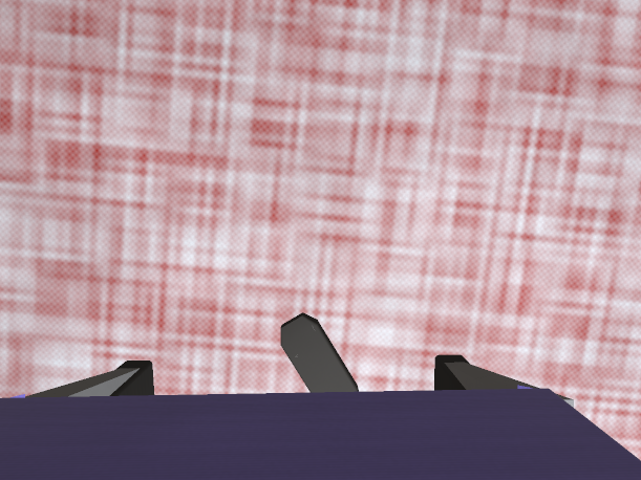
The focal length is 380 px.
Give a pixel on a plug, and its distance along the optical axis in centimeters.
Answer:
[315, 356], 15.5 centimeters

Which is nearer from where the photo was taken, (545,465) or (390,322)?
(545,465)

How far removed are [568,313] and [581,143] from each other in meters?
0.072

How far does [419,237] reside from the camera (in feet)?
0.524

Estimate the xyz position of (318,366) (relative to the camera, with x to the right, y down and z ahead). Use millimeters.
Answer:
(-1, 52, 155)

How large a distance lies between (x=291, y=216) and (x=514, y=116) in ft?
0.327

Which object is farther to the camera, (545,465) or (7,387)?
(7,387)

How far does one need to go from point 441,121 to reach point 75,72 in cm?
14.7

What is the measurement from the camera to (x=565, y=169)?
158mm

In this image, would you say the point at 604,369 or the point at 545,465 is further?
the point at 604,369

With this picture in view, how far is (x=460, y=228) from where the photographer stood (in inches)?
6.29

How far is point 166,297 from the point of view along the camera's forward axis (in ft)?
0.523

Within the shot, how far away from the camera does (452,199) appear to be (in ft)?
0.520

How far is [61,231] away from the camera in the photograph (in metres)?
0.156

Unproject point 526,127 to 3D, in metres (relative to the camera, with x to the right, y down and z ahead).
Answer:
(0.084, -0.046, 0.156)

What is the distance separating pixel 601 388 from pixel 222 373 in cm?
16.6

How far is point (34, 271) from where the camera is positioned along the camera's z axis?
0.516 ft

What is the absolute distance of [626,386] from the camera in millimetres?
168
